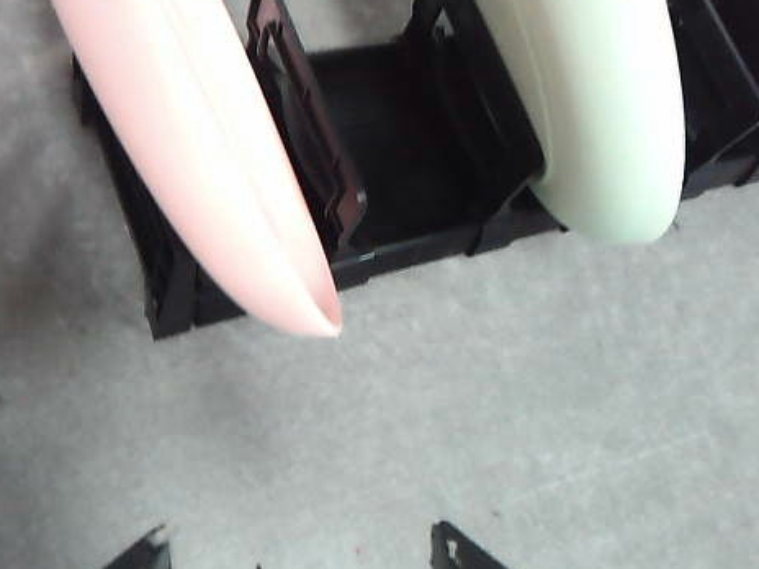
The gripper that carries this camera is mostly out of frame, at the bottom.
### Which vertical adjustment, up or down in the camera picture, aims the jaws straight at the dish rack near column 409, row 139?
Up, in the image.

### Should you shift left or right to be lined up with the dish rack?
Should be right.

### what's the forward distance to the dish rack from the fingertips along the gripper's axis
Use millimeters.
287 millimetres ahead.

